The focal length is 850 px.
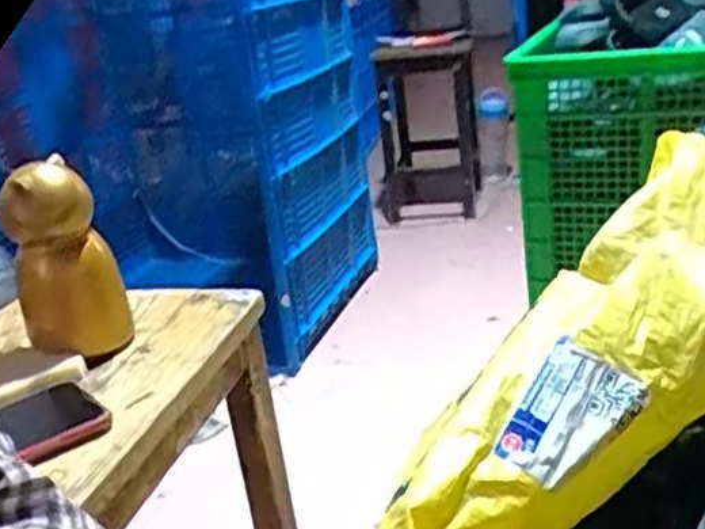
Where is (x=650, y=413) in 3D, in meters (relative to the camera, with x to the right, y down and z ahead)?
(0.268, 0.134, 0.759)

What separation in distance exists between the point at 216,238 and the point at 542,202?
941 mm

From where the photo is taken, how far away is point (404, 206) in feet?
7.784

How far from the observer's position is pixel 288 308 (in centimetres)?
162.4

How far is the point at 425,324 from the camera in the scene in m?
1.932

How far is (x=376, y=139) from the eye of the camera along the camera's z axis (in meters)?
2.241

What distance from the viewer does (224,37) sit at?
1.744 metres

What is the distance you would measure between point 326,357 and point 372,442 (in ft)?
0.678

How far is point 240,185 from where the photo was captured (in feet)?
6.550

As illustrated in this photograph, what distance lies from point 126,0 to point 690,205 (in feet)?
5.194

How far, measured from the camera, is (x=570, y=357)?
29.21 inches

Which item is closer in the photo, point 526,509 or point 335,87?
point 526,509

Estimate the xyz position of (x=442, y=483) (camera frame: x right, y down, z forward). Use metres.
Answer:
(0.072, 0.175, 0.677)

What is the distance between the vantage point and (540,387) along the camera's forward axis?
73.1 cm

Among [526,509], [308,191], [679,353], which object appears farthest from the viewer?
[308,191]

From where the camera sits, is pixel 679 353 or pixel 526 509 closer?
pixel 526 509

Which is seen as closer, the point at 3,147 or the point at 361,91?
the point at 3,147

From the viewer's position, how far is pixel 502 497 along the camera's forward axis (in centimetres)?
66.6

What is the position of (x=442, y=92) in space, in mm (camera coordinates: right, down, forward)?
(293, -558, 2758)

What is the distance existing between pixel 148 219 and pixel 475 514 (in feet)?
5.645

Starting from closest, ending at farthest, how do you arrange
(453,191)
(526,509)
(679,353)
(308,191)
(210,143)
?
1. (526,509)
2. (679,353)
3. (308,191)
4. (210,143)
5. (453,191)

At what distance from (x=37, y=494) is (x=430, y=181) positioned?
209.8 cm

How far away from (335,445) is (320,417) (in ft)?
0.237
